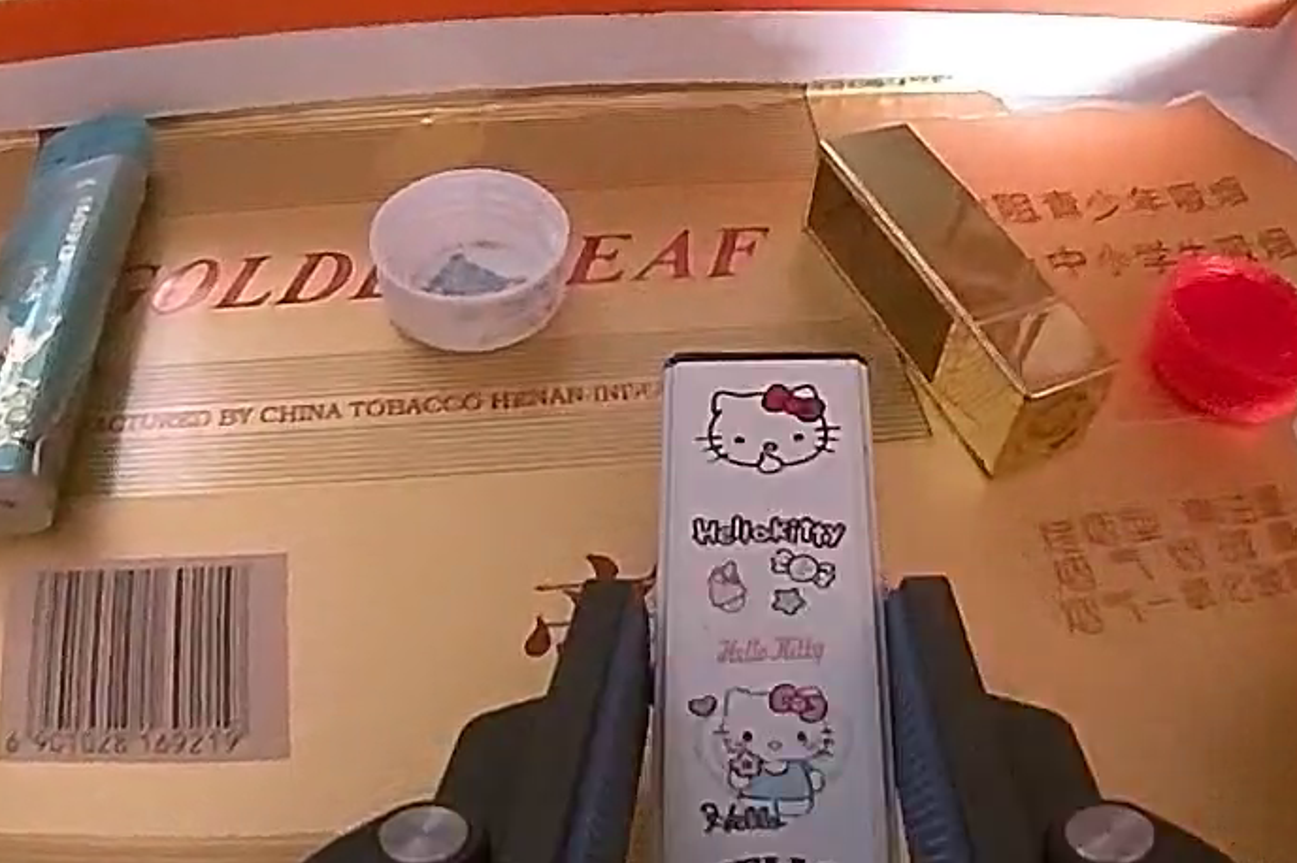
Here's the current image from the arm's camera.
Sliding the gold box at [975, 319] straight sideways out of the frame, which way is the longer trip, right or left? left
Which side edge, right or left, could the gold box at [975, 319] reach only after the longer sideways trip? left
